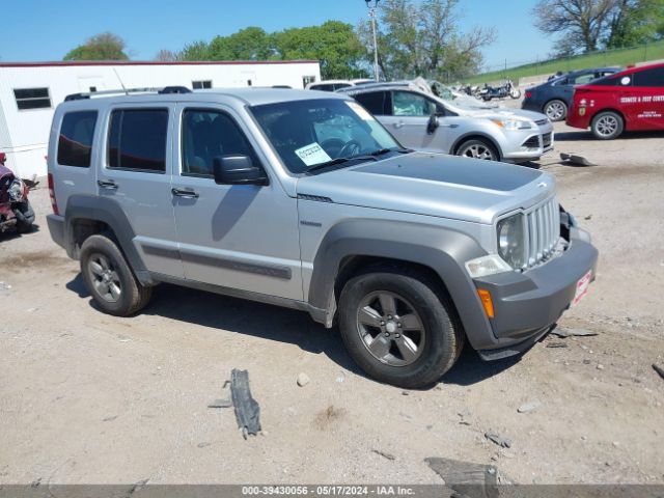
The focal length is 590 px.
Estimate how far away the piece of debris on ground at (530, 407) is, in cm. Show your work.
Edges: (516, 410), (541, 404)
True size ≈ 15.3 cm
Size in the image = sqrt((541 - 516)^2 + (410 - 404)^2) = 26 px
Depth = focal length * true size / size in the image = 590 * 15.3 / 26 = 347.2 cm
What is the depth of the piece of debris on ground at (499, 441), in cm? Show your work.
Edges: (485, 432), (510, 446)
True size ≈ 16.7 cm
Size in the image = sqrt((510 - 485)^2 + (446 - 432)^2) = 29 px
Depth = focal length * true size / size in the image = 590 * 16.7 / 29 = 339.8 cm
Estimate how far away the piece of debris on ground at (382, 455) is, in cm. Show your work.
Edges: (371, 450), (395, 458)
True size ≈ 14.2 cm
Size in the image = sqrt((395 - 371)^2 + (458 - 450)^2) = 25 px
Depth = focal length * true size / size in the image = 590 * 14.2 / 25 = 335.1 cm
